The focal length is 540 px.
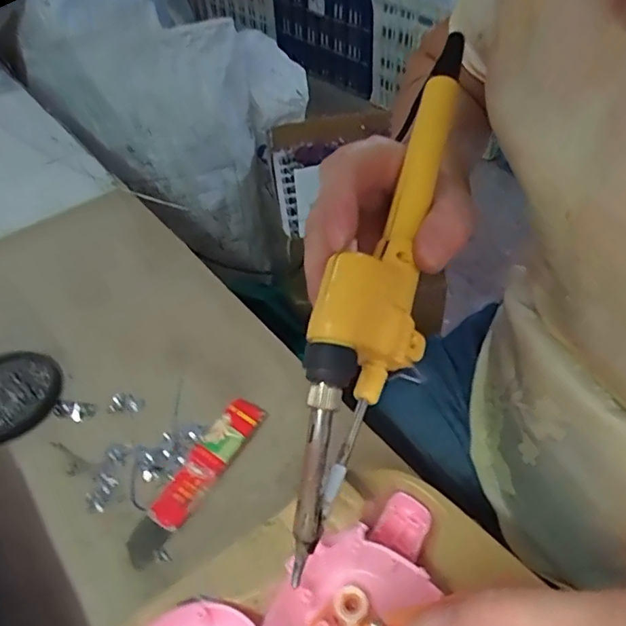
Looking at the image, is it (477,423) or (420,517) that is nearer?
(420,517)

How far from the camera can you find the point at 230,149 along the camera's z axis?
81.9 centimetres

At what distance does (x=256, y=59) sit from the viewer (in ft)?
2.660

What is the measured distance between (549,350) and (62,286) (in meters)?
0.335

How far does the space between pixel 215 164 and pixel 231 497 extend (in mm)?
623

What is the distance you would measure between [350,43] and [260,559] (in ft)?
5.363

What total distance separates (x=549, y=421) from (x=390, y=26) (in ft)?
4.693

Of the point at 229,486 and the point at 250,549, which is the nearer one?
the point at 250,549

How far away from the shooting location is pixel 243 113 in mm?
828

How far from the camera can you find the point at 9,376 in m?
0.353

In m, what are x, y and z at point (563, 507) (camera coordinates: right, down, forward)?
(0.145, 0.112, 0.309)

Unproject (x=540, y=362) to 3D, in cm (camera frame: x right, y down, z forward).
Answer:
(13.9, 3.0, 32.7)

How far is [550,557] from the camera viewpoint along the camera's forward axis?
0.322 meters

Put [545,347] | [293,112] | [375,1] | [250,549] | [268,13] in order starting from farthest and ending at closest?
1. [268,13]
2. [375,1]
3. [293,112]
4. [545,347]
5. [250,549]

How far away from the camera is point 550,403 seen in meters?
0.313

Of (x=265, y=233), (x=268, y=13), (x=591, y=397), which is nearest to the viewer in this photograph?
(x=591, y=397)

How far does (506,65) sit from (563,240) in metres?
0.097

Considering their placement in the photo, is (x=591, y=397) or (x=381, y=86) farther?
(x=381, y=86)

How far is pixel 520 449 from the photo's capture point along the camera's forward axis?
0.335 m

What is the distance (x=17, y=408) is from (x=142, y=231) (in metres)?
0.162

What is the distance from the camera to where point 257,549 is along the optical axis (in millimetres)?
231

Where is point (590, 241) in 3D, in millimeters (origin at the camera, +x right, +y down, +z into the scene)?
(122, -32, 235)

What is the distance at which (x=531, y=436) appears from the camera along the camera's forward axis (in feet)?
1.072
